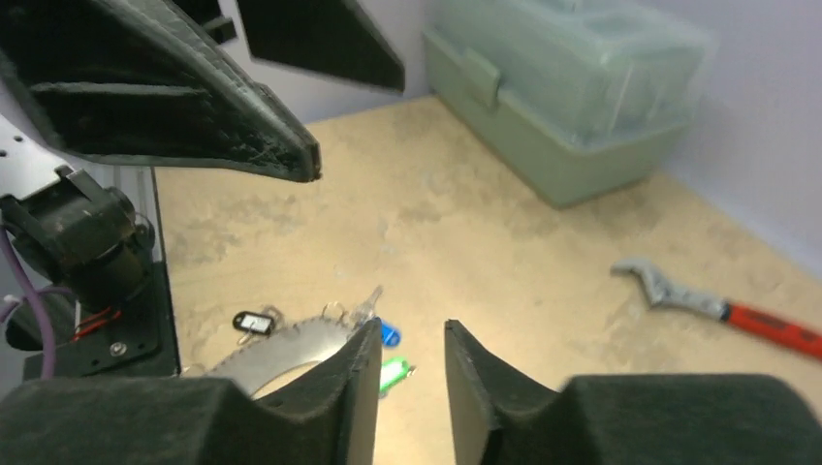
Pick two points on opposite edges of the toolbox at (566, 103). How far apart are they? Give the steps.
True size: about 38.4 cm
Endpoints: (445, 103), (696, 103)
Apparent size = 696 - 445 = 251 px
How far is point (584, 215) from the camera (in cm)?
58.2
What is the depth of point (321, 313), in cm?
46.1
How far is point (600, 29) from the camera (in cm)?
49.2
